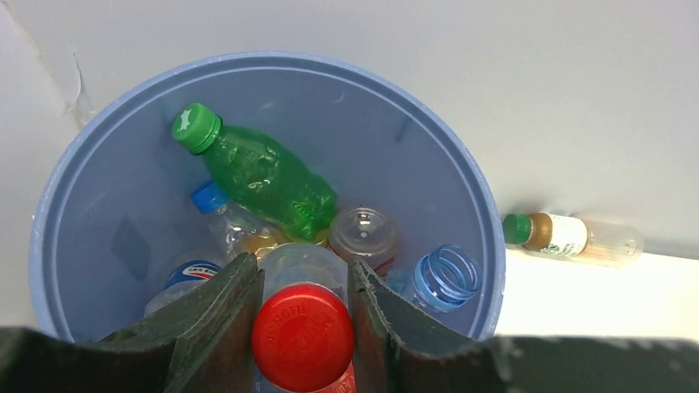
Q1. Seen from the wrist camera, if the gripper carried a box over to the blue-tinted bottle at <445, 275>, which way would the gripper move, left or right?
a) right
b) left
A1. a

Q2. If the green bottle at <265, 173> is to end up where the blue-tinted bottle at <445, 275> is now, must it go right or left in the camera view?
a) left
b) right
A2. b

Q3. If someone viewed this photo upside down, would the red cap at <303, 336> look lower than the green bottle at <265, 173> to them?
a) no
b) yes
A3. a

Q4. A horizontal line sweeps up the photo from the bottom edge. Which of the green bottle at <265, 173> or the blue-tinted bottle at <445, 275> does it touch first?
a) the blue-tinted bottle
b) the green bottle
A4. a

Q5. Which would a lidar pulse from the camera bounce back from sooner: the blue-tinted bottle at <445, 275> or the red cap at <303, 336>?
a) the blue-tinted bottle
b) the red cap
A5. b

